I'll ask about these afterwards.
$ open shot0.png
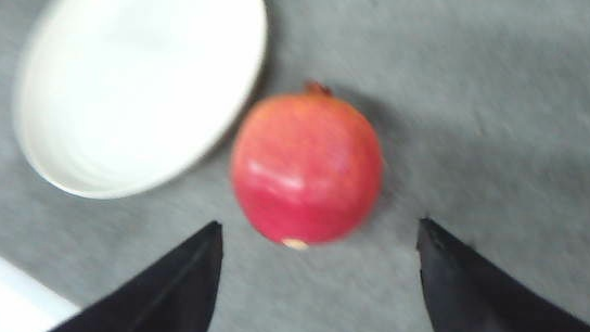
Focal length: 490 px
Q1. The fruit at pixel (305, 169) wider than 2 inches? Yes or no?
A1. Yes

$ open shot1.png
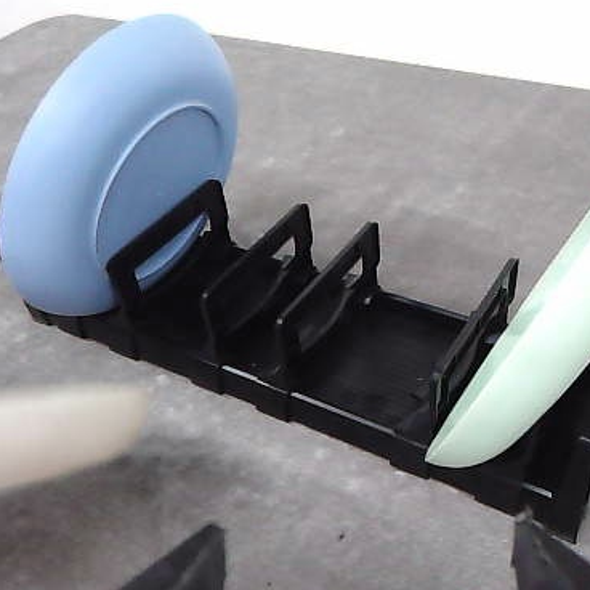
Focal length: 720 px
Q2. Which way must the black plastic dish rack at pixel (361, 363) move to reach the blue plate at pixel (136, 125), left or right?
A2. Left

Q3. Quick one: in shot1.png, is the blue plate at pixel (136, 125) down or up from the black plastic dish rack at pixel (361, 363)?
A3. Up

